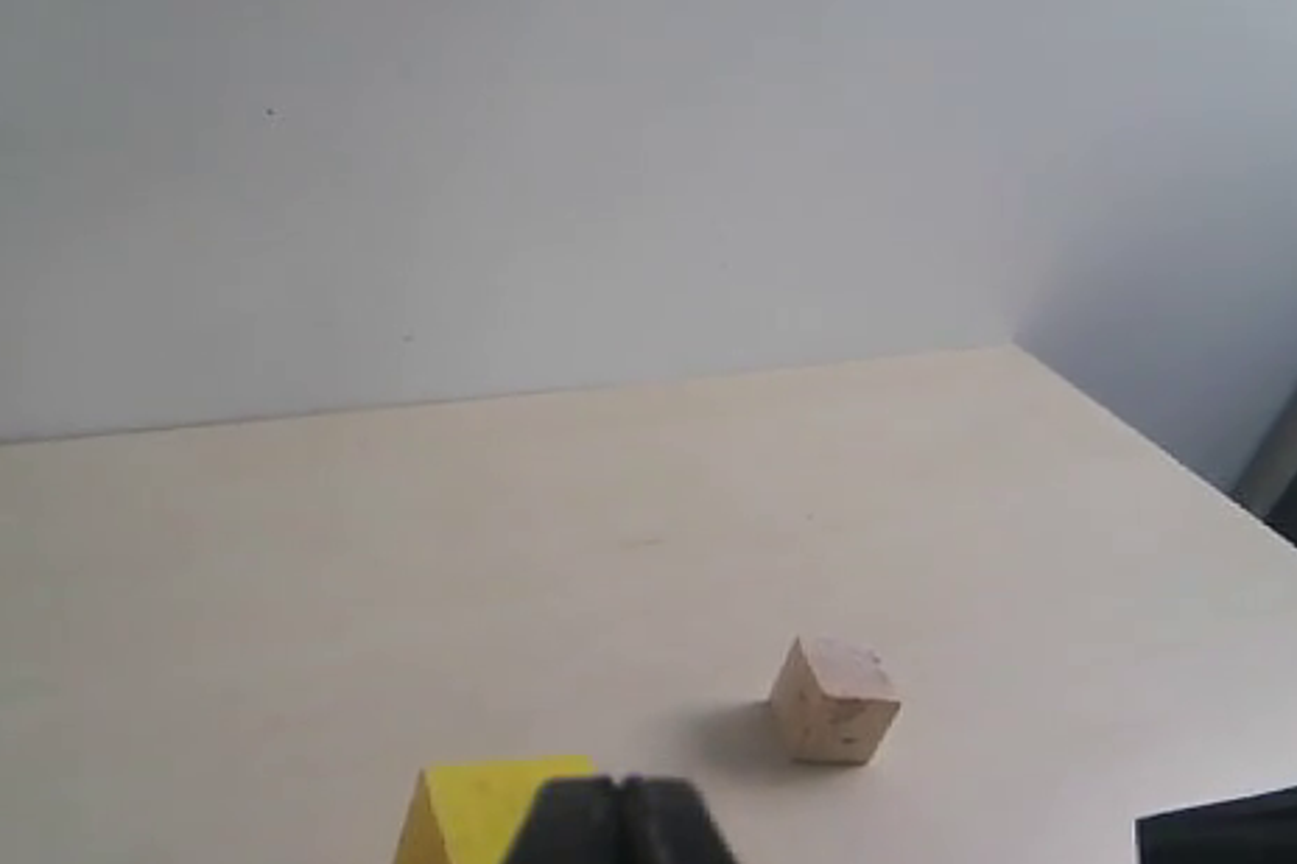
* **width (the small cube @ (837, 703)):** 2.3 inches
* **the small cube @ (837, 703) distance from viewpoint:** 23.4 inches
